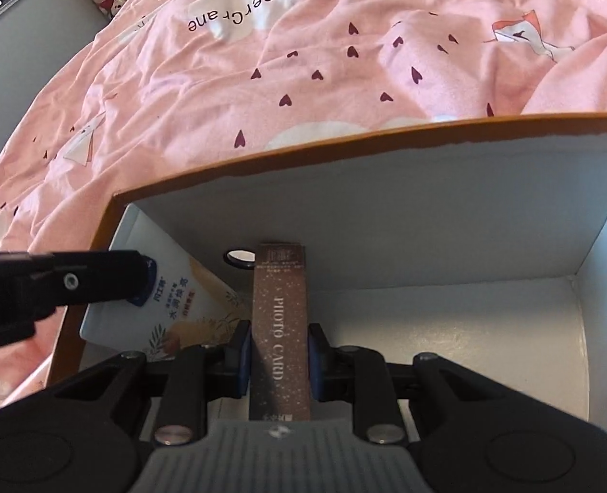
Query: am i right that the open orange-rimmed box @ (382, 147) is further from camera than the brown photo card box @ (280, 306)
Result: no
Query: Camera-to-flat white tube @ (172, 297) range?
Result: 15.2 cm
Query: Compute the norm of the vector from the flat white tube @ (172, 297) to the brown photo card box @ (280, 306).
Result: 5.1 cm
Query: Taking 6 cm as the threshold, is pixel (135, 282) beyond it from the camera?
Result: yes
